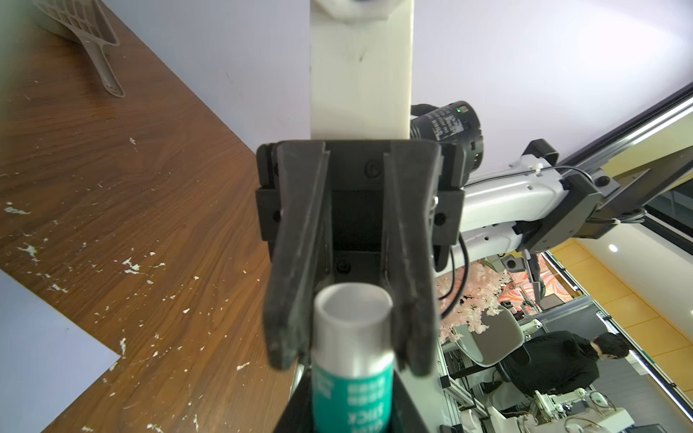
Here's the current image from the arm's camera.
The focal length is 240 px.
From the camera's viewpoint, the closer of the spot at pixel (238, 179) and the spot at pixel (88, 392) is the spot at pixel (88, 392).
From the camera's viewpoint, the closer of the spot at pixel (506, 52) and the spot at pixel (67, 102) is the spot at pixel (67, 102).
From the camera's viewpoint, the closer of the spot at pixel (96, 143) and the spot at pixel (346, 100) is the spot at pixel (346, 100).
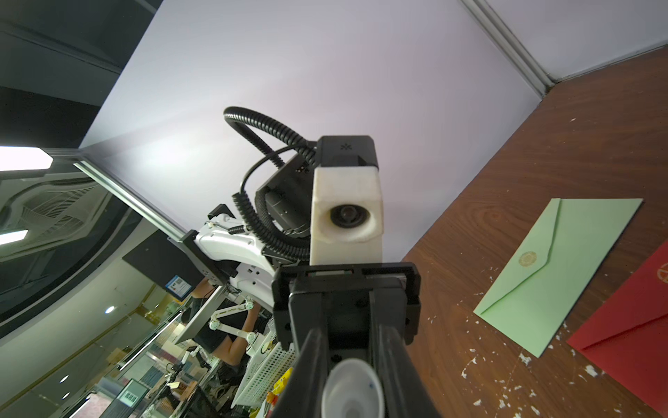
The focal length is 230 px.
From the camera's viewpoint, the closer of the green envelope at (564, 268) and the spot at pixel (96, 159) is the green envelope at (564, 268).
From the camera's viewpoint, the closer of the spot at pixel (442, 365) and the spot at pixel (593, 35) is the spot at pixel (442, 365).
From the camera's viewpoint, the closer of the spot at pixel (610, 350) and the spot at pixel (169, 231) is the spot at pixel (610, 350).
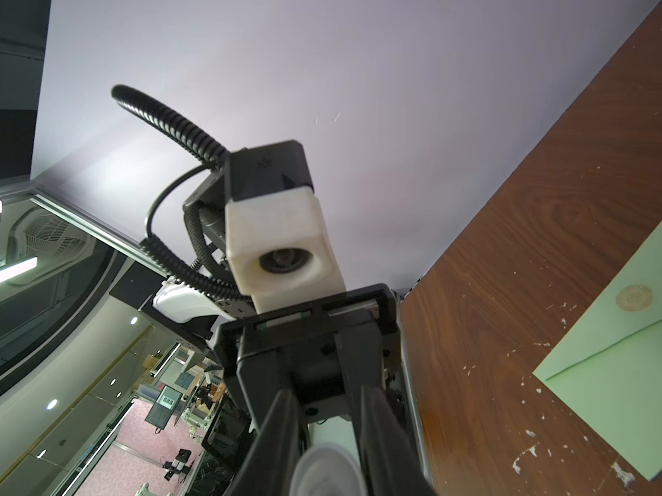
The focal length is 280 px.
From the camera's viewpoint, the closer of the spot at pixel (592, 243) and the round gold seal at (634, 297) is the round gold seal at (634, 297).
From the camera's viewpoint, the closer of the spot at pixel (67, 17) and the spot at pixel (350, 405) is the spot at pixel (350, 405).
